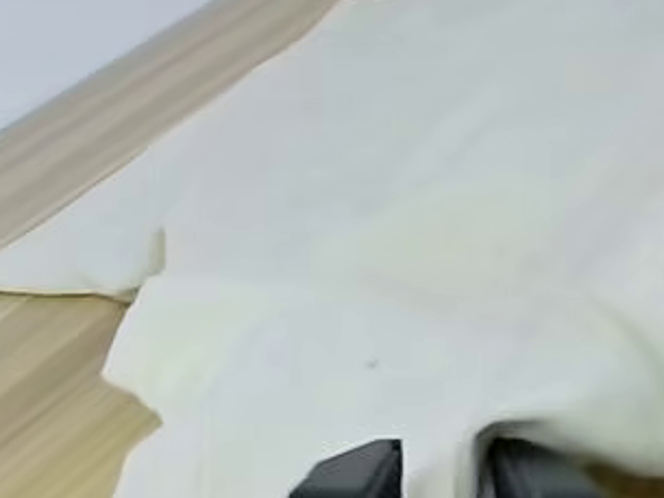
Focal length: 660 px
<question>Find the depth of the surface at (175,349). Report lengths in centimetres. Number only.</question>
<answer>20.9</answer>
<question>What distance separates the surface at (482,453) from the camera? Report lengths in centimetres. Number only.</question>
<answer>8.8</answer>
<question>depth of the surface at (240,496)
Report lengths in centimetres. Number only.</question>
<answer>15.0</answer>
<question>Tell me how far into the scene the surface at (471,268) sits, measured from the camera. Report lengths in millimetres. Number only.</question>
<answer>173</answer>
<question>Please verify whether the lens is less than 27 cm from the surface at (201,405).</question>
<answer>Yep.</answer>
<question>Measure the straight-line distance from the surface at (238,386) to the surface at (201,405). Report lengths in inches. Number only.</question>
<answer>0.5</answer>
